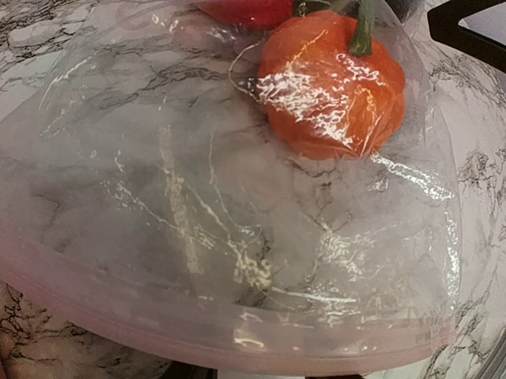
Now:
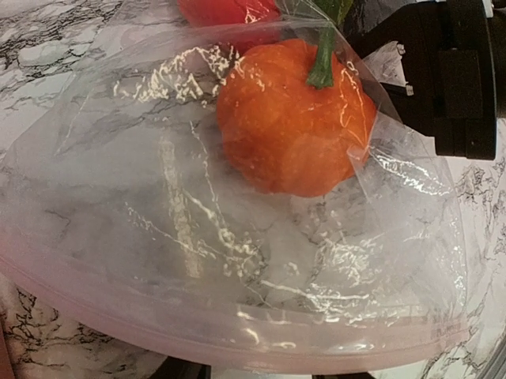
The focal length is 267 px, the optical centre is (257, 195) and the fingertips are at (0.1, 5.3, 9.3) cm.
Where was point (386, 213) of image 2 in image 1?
[392, 196]
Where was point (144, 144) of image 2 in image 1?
[139, 121]
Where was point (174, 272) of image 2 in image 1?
[169, 259]
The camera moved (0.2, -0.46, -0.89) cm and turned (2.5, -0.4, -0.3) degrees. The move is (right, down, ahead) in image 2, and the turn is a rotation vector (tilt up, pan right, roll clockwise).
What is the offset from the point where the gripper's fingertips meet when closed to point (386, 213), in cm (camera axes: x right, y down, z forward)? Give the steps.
In image 1: (392, 196)
Lens distortion: too large to triangulate
Estimated depth ≈ 16.8 cm
Right of the camera ≈ 8.8 cm
Down from the camera ≈ 1.3 cm
From the fingertips = (right, down, depth) - fingertips = (8.8, 1.3, 16.8) - (0.1, 5.3, 9.3) = (8.7, -4.0, 7.5) cm
Between the fingers? no
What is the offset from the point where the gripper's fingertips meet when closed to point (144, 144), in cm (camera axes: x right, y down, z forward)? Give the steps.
In image 1: (139, 121)
Lens distortion: too large to triangulate
Estimated depth ≈ 12.9 cm
Right of the camera ≈ -5.9 cm
Down from the camera ≈ -2.7 cm
From the fingertips = (right, down, depth) - fingertips = (-5.9, -2.7, 12.9) - (0.1, 5.3, 9.3) = (-6.0, -8.0, 3.6) cm
Between the fingers? no
